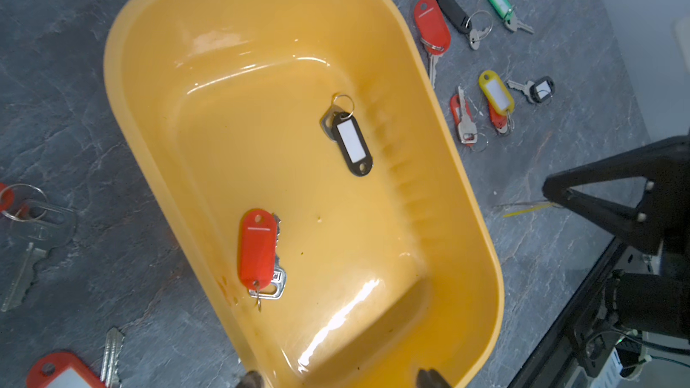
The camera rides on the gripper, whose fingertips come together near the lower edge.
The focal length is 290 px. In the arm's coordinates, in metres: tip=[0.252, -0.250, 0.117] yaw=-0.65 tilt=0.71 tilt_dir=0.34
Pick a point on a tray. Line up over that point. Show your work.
Tray: at (318, 218)
Going straight down, the gripper lands at: (272, 316)
Gap right in the image ≈ 0.031 m
Gap up in the image ≈ 0.063 m
Image right, in the arm's axes = (cos(yaw), sin(yaw)) = (cos(-0.65), sin(-0.65)) = (0.796, -0.605)
Image up, in the arm's axes = (-sin(yaw), cos(yaw)) = (0.605, 0.796)
Move = gap right * image right + gap up * image up = 0.031 * (0.796, -0.605) + 0.063 * (0.605, 0.796) = (0.063, 0.031) m
New position = tip + move = (0.252, -0.250) + (0.063, 0.031) = (0.315, -0.219) m
Length of the move = sqrt(0.063^2 + 0.031^2) = 0.070 m
Lined up to begin with (within 0.02 m)? 0.070 >= 0.02, so no
